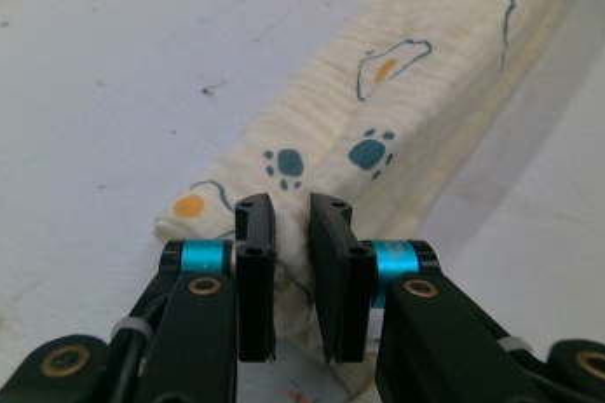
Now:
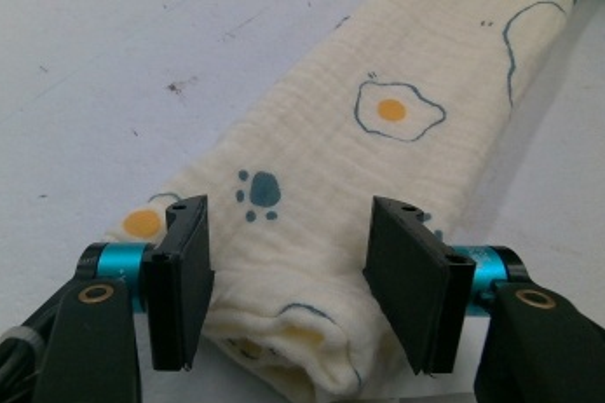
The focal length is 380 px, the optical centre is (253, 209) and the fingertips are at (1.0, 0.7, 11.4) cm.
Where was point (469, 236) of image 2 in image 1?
[472, 208]
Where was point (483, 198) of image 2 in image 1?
[488, 172]
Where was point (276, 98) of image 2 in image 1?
[287, 92]
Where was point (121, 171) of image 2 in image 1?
[163, 164]
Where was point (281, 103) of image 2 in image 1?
[292, 95]
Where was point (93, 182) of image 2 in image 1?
[141, 174]
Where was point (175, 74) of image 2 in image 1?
[207, 79]
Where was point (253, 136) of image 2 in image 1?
[272, 125]
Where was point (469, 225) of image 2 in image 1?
[472, 198]
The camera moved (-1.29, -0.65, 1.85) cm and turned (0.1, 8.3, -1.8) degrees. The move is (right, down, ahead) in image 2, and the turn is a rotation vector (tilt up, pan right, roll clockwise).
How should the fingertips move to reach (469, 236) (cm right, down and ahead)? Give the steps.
Same point in image 1: (472, 208)
Lens distortion: small
Without the rotation = (472, 208) rotated by (-0.1, -8.3, 1.8) degrees = (404, 214)
Disparity in x = 404 - 469 = -65 px
Pixels from centre = 404 - 253 = 151 px
Depth = (focal length * move right - pixels from centre * move ahead) / disparity = (380 * (-1.29) - 151 * 1.85) / (-65) = (-490.2 - 279.35) / (-65) = -769.55 / (-65) = 11.8 cm
Right of the camera = (x - centre x) * depth / focal length = (469 - 253) * 11.8 / 380 = 6.7 cm
Down from the camera = (y - centre y) * depth / focal length = (236 - 209) * 11.8 / 380 = 0.8 cm
From the fingertips = (right, down, depth) - fingertips = (6.7, 0.8, 11.8) - (1.0, 0.7, 11.4) = (5.7, 0.1, 0.4) cm
If I closed now, would that point be between the fingertips? no
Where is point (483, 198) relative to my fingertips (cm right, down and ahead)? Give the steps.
Same point in image 1: (488, 172)
Lens distortion: small
Without the rotation = (488, 172) rotated by (-0.1, -8.3, 1.8) degrees = (419, 181)
Disparity in x = 419 - 483 = -64 px
Pixels from centre = 419 - 253 = 166 px
Depth = (focal length * move right - pixels from centre * move ahead) / disparity = (380 * (-1.29) - 166 * 1.85) / (-64) = (-490.2 - 307.1) / (-64) = -797.3 / (-64) = 12.5 cm
Right of the camera = (x - centre x) * depth / focal length = (483 - 253) * 12.5 / 380 = 7.6 cm
Down from the camera = (y - centre y) * depth / focal length = (198 - 209) * 12.5 / 380 = -0.4 cm
From the fingertips = (right, down, depth) - fingertips = (7.6, -0.4, 12.5) - (1.0, 0.7, 11.4) = (6.6, -1.1, 1.1) cm
If I closed now, would that point be between the fingertips? no
